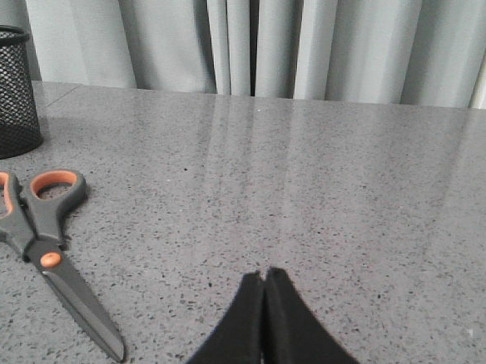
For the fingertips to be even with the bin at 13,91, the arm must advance 25.3 centimeters.
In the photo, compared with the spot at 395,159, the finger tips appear lower.
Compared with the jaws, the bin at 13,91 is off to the left.
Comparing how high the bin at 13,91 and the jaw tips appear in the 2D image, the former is higher.
